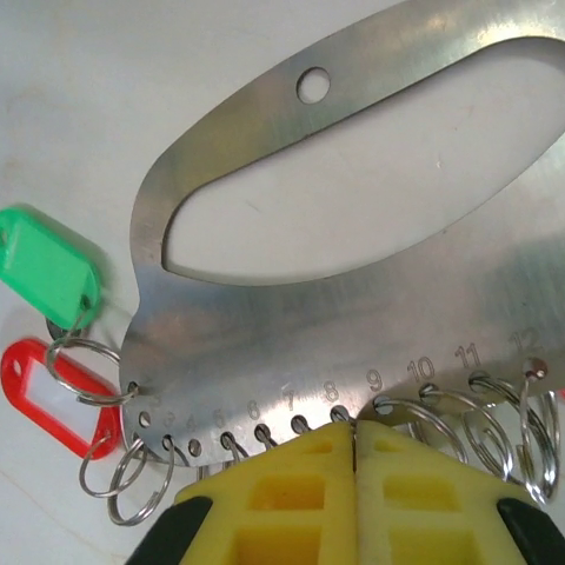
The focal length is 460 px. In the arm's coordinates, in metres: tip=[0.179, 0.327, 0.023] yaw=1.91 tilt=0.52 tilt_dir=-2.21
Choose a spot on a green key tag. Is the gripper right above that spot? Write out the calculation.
Green key tag: pixel (46, 270)
Spot straight below the gripper: (369, 430)
Offset right in the picture ~ -0.092 m
Offset up in the picture ~ 0.036 m
Picture right, in the arm's axes = (cos(yaw), sin(yaw)) = (cos(1.91), sin(1.91)) = (-0.333, 0.943)
Picture up, in the arm's axes = (-sin(yaw), cos(yaw)) = (-0.943, -0.333)
Move = offset right * picture right + offset up * picture up = -0.092 * (-0.333, 0.943) + 0.036 * (-0.943, -0.333) = (-0.003, -0.099) m
Target = tip + move = (0.179, 0.327) + (-0.003, -0.099) = (0.176, 0.228) m
Length of the move = sqrt((-0.003)**2 + (-0.099)**2) = 0.099 m
Lined up (within 0.02 m)? 0.099 >= 0.02, so no
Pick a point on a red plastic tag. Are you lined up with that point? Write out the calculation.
Red plastic tag: pixel (77, 424)
Spot straight below the gripper: (369, 430)
Offset right in the picture ~ -0.088 m
Offset up in the picture ~ -0.009 m
Picture right, in the arm's axes = (cos(yaw), sin(yaw)) = (cos(1.91), sin(1.91)) = (-0.333, 0.943)
Picture up, in the arm's axes = (-sin(yaw), cos(yaw)) = (-0.943, -0.333)
Move = offset right * picture right + offset up * picture up = -0.088 * (-0.333, 0.943) + (-0.009) * (-0.943, -0.333) = (0.038, -0.080) m
Target = tip + move = (0.179, 0.327) + (0.038, -0.080) = (0.217, 0.247) m
Length of the move = sqrt(0.038**2 + (-0.080)**2) = 0.089 m
Lined up (within 0.02 m)? 0.089 >= 0.02, so no
